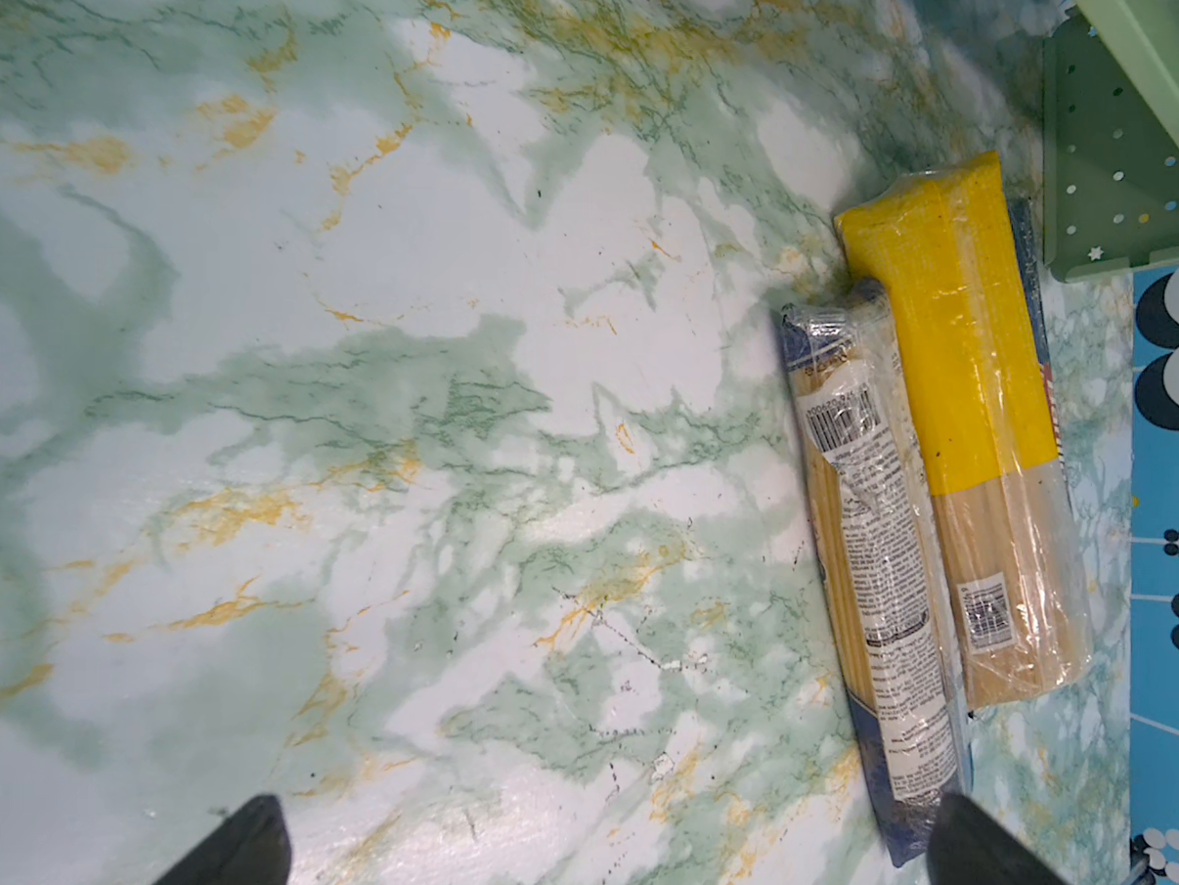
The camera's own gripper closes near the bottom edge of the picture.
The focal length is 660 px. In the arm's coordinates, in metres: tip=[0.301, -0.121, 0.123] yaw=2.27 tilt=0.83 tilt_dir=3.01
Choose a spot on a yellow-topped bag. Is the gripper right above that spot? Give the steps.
Yellow-topped bag: at (932, 239)
Going straight down, the gripper lands at: (341, 670)
Offset right in the picture: about 0.260 m
Offset up in the picture: about 0.158 m
Picture right, in the arm's axes = (cos(yaw), sin(yaw)) = (cos(2.27), sin(2.27)) = (-0.644, 0.765)
Picture up, in the arm's axes = (-sin(yaw), cos(yaw)) = (-0.765, -0.644)
Move = offset right * picture right + offset up * picture up = 0.260 * (-0.644, 0.765) + 0.158 * (-0.765, -0.644) = (-0.288, 0.097) m
Goal = tip + move = (0.301, -0.121) + (-0.288, 0.097) = (0.013, -0.024) m
Distance to move = sqrt((-0.288)^2 + 0.097^2) = 0.304 m
Lined up (within 0.02 m)? 0.304 >= 0.02, so no
